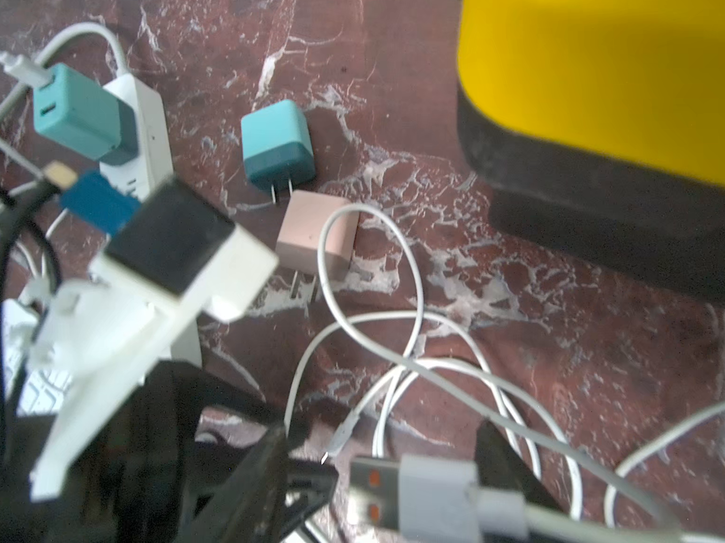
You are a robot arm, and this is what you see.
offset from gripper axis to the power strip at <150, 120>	left: 18.0 cm, up: 6.6 cm
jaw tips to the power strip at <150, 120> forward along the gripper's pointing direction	20.1 cm
